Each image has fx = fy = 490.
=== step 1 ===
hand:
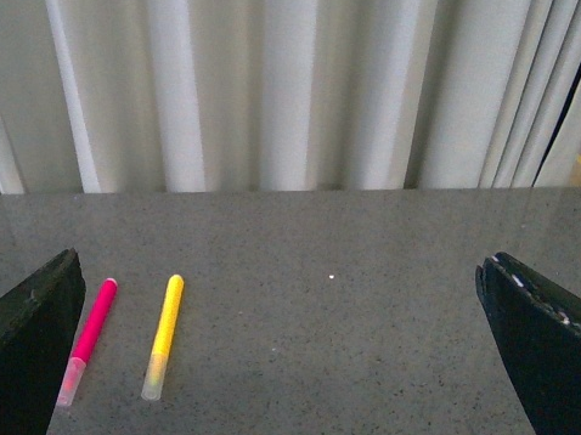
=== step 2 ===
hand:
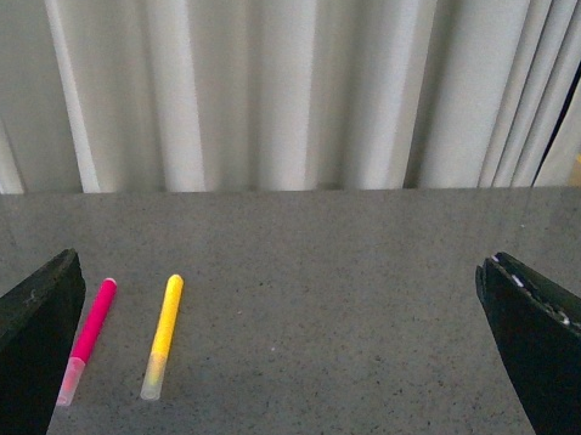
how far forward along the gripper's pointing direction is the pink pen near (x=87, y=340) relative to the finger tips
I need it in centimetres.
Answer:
The pink pen near (x=87, y=340) is 21.3 centimetres ahead.
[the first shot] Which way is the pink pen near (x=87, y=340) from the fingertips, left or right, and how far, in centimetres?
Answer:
Something like 14.0 centimetres left.
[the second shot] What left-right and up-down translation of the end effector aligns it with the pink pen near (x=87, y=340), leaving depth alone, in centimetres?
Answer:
14.0 centimetres left and 28.6 centimetres down, roughly.
